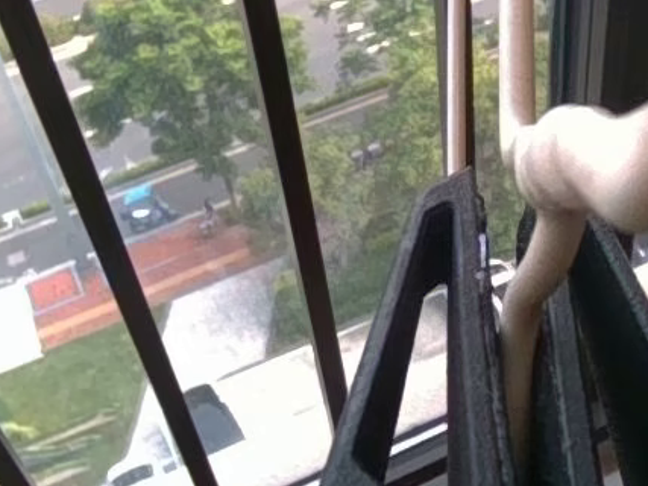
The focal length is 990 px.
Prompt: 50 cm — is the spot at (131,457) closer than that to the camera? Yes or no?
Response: No.

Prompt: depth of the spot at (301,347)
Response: 76.2 cm.

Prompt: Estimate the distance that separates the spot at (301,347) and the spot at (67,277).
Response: 20.0 cm.

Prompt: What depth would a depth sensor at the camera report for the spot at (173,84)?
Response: 57.5 cm.

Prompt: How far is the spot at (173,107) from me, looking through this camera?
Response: 58.4 cm.

